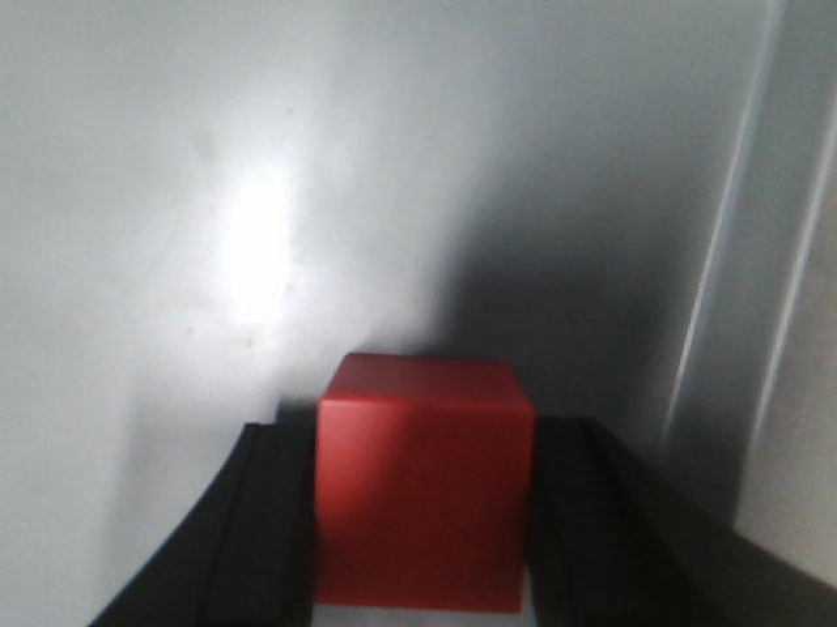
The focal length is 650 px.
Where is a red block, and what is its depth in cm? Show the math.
Position in the image: (423, 476)
Endpoints: (316, 477), (528, 488)
Span in pixels = √((528 - 316)² + (488 - 477)²) = 212 px
Physical span ≈ 3.5 cm
Distance from the camera = focal length × physical span / span in pixels = 650 × 3.5 / 212 = 10.7 cm
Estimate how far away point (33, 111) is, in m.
0.141
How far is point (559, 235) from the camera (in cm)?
14.0
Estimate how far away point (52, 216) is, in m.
0.143
